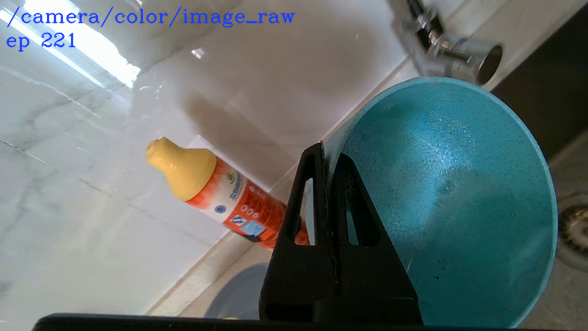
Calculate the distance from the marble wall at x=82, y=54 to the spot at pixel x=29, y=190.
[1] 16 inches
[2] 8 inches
[2] 8 inches

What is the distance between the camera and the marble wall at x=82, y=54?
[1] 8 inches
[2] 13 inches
[2] 13 inches

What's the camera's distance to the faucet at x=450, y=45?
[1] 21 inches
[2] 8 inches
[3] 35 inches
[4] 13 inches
[4] 13 inches

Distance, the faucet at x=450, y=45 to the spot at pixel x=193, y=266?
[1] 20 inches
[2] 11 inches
[1] 20 inches

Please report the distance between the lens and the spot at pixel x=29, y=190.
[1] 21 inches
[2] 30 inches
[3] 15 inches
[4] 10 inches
[3] 15 inches

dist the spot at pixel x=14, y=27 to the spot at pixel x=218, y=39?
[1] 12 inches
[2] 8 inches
[2] 8 inches

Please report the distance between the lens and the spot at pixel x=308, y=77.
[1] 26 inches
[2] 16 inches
[2] 16 inches

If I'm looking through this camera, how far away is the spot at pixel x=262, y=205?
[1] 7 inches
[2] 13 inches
[2] 13 inches

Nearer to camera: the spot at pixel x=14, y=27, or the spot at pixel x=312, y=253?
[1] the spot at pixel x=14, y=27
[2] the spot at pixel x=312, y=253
[2] the spot at pixel x=312, y=253

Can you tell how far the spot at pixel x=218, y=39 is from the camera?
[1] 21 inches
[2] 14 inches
[2] 14 inches

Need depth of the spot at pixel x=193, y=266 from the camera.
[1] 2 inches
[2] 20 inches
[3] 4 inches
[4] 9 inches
[2] 20 inches

